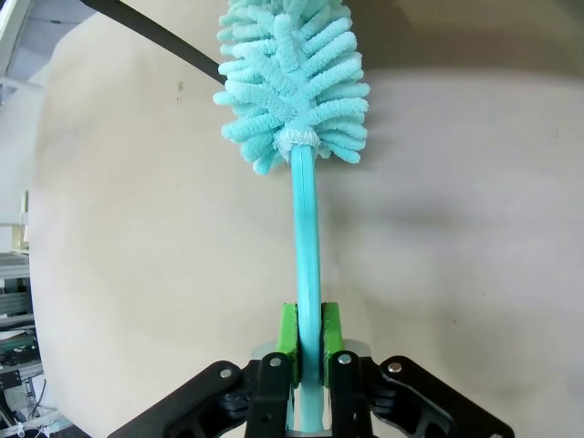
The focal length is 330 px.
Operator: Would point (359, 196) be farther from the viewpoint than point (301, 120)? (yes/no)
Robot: yes
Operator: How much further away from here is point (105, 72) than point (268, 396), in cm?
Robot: approx. 26.2cm
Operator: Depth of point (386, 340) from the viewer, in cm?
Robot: approx. 19.9cm
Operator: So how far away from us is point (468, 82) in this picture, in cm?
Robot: approx. 17.1cm
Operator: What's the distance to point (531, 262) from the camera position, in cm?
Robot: approx. 15.5cm
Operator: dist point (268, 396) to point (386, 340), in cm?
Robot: approx. 13.7cm
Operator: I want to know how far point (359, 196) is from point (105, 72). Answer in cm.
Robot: approx. 35.1cm
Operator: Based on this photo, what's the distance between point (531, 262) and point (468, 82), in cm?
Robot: approx. 11.5cm
